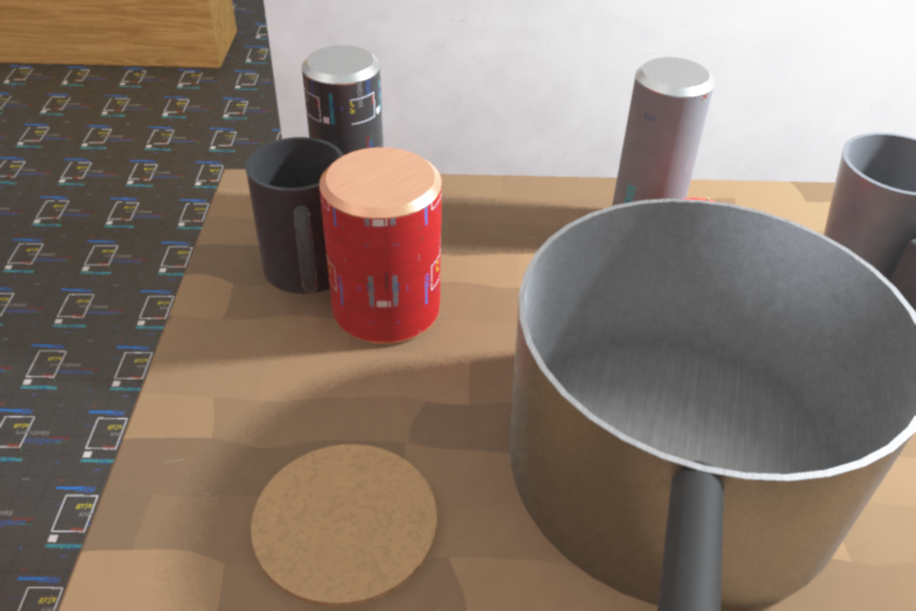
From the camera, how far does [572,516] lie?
0.420 meters

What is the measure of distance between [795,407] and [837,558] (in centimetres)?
10.3

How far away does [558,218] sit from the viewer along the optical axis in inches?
26.44

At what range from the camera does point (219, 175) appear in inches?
81.62

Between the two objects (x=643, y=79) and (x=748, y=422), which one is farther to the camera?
(x=643, y=79)

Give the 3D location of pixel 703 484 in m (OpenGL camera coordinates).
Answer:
(0.100, -0.072, -0.342)

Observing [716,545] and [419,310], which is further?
[419,310]

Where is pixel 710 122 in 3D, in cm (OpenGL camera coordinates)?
(29.7, 21.5, -99.6)

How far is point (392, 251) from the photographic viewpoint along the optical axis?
19.93 inches

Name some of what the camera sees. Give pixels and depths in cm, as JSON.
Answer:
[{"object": "pot", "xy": [710, 383], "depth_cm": 53.7}, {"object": "coaster", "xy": [343, 525], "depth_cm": 45.3}]

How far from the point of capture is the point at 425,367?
547mm

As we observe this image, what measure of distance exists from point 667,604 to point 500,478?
0.195 m

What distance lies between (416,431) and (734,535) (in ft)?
0.656

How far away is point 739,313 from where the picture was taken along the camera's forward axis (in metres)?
0.530

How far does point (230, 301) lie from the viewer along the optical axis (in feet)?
1.935

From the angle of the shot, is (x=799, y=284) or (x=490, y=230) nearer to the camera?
(x=799, y=284)

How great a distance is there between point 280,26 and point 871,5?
0.635 m

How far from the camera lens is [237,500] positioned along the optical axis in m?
0.468
